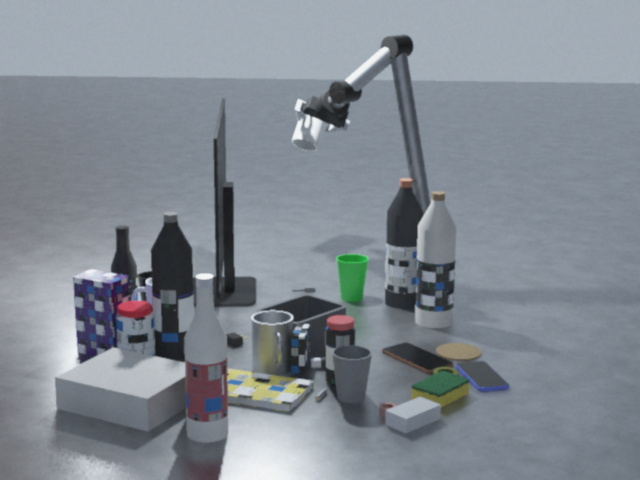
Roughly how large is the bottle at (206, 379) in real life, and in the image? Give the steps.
True span ~ 30.6 cm
Endpoints: (204, 274), (208, 441)
Apparent span = sqrt((208 - 204)**2 + (441 - 274)**2) = 167 px
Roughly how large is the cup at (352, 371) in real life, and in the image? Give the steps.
True span ~ 11.5 cm
Endpoints: (352, 345), (352, 402)
Apparent span = 402 - 345 = 57 px
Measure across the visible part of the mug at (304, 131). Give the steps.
True span ~ 6.7 cm
Endpoints: (296, 129), (320, 137)
Apparent span = sqrt((320 - 296)**2 + (137 - 129)**2) = 25 px
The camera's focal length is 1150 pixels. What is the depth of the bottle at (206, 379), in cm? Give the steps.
Distance from the camera = focal length * true span / apparent span = 1150 * 30.6 / 167 = 210.7 cm
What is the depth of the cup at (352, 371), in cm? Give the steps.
Distance from the camera = focal length * true span / apparent span = 1150 * 11.5 / 57 = 232.0 cm
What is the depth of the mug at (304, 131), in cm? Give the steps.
Distance from the camera = focal length * true span / apparent span = 1150 * 6.7 / 25 = 308.2 cm
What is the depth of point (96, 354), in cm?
248.0
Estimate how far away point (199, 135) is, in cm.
504.3
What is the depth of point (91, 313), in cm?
246.0
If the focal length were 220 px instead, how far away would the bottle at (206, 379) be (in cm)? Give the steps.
Distance from the camera = focal length * true span / apparent span = 220 * 30.6 / 167 = 40.3 cm
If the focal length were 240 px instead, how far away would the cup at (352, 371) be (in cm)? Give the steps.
Distance from the camera = focal length * true span / apparent span = 240 * 11.5 / 57 = 48.4 cm
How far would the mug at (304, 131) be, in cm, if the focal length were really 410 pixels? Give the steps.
Distance from the camera = focal length * true span / apparent span = 410 * 6.7 / 25 = 109.9 cm
